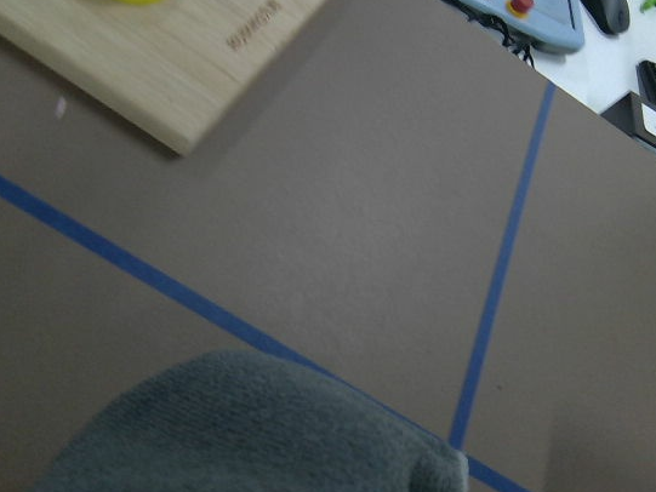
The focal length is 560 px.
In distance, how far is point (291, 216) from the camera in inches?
13.98

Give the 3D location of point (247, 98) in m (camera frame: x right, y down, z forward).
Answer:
(-0.055, -0.101, 0.382)

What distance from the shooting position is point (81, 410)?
0.258 meters

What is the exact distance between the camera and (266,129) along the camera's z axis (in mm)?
377

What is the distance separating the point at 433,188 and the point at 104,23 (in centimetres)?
24.8

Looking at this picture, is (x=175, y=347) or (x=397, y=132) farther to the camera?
(x=397, y=132)

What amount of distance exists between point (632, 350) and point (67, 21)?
0.456 meters

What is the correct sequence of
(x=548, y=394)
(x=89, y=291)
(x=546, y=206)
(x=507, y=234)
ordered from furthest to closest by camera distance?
(x=546, y=206) → (x=507, y=234) → (x=548, y=394) → (x=89, y=291)

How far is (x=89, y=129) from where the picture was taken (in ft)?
1.056

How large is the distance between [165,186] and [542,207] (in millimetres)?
305

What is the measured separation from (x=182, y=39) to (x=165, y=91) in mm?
47

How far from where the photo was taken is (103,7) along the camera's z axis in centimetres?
34.5

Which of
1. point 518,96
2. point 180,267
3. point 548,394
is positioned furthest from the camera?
point 518,96

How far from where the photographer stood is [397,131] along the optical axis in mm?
431

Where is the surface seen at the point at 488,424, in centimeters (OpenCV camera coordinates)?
(9.9, 11.0, 34.8)

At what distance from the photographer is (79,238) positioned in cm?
29.2

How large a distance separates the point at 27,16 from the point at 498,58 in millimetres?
404

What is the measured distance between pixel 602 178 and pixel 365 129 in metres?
0.249

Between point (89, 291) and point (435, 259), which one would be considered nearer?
point (89, 291)

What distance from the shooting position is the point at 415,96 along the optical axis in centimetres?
45.8

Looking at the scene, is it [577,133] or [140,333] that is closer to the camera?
[140,333]

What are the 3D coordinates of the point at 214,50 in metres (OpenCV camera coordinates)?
(-0.075, -0.130, 0.368)

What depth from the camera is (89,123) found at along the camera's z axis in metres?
0.324
